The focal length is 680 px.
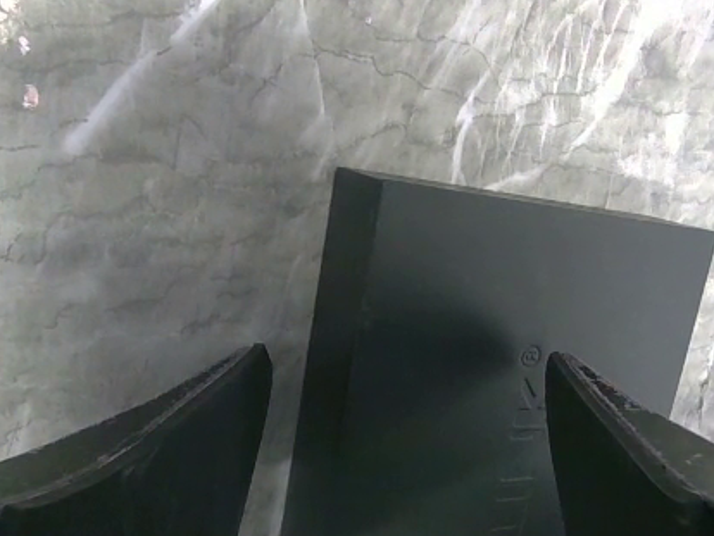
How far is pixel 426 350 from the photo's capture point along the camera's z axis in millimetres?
143

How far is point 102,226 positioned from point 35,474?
0.064m

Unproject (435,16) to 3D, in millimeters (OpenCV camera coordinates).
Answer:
(18, -57, 152)

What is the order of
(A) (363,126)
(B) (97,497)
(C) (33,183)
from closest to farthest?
(B) (97,497)
(C) (33,183)
(A) (363,126)

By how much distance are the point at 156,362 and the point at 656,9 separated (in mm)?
154

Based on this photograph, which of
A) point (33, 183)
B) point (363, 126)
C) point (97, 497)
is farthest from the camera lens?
point (363, 126)

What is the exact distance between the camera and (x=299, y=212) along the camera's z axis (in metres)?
0.151

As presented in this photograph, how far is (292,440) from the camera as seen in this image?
16.4 cm

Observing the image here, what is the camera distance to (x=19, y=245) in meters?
0.132

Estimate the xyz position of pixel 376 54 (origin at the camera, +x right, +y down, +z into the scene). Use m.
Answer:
(0.005, -0.047, 0.149)

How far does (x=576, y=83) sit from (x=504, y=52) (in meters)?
0.024

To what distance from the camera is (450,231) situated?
138 millimetres

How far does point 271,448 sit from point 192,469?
5.3 cm

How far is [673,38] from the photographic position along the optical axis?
17.9cm

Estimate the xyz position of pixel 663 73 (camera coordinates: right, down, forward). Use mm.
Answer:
(85, -54, 180)

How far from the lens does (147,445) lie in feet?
0.312

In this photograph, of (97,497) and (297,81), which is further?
(297,81)

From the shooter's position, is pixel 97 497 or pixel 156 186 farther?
pixel 156 186

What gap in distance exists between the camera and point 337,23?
0.144 metres

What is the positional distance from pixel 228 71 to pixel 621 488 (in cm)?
10.6

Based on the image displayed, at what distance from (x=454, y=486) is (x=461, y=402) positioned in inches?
0.85

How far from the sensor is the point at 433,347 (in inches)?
5.63
